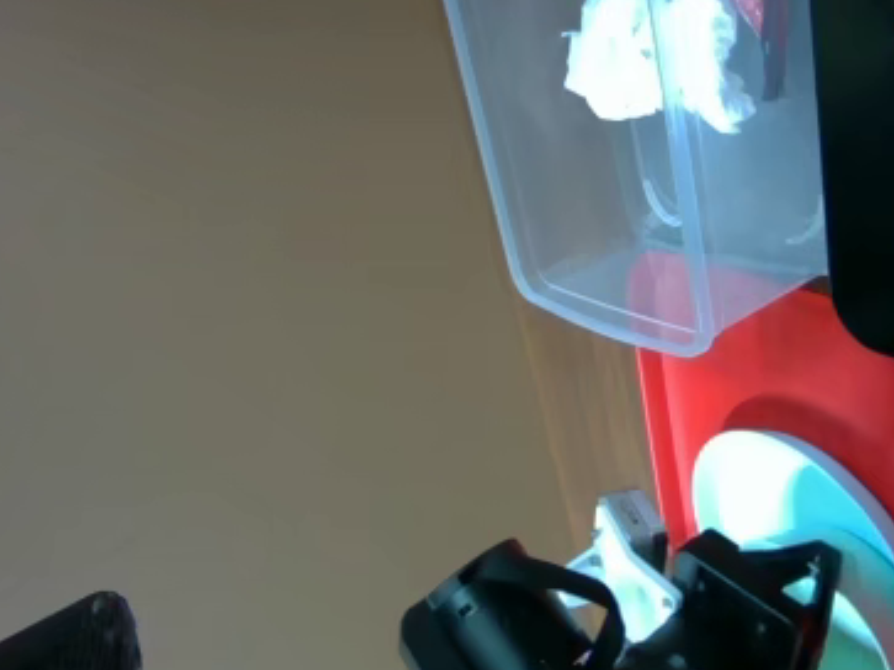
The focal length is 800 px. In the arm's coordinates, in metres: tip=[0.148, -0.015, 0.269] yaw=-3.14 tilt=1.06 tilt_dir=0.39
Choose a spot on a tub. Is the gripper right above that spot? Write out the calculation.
Tub: pixel (599, 171)
Where the gripper would land: right of the picture
Error right in the picture ≈ -0.311 m
Error up in the picture ≈ -0.180 m
Picture right, in the arm's axes = (cos(yaw), sin(yaw)) = (cos(-3.14), sin(-3.14)) = (-1.000, -0.002)
Picture up, in the arm's axes = (-sin(yaw), cos(yaw)) = (0.002, -1.000)
Move = error right × picture right + error up × picture up = -0.311 × (-1.000, -0.002) + (-0.180) × (0.002, -1.000) = (0.311, 0.181) m
New position = tip + move = (0.148, -0.015) + (0.311, 0.181) = (0.459, 0.166) m
Distance to move = √(0.311² + 0.181²) = 0.360 m
Lined up (within 0.02 m)? 0.360 ≥ 0.02, so no
